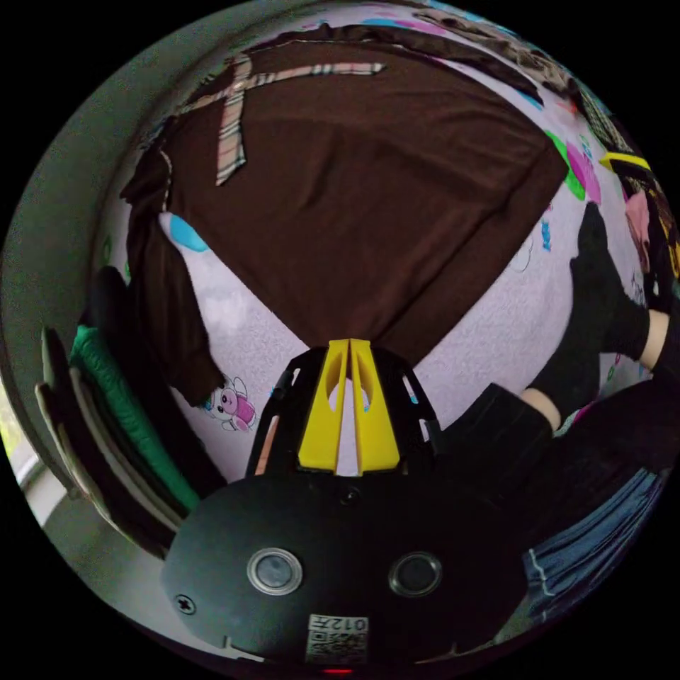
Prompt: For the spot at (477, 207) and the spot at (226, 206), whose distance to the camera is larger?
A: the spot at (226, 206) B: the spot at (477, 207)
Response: A

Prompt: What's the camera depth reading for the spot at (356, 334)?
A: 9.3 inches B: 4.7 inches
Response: A

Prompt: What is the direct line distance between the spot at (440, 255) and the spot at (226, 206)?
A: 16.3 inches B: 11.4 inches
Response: B

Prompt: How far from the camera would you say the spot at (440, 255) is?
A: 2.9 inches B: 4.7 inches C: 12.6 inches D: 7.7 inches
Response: D

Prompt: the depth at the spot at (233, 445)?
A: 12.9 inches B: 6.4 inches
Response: A

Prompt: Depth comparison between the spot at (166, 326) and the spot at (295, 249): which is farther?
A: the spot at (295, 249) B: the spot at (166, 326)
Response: B

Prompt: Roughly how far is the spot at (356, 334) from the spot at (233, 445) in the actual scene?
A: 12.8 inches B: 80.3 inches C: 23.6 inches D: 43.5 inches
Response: A

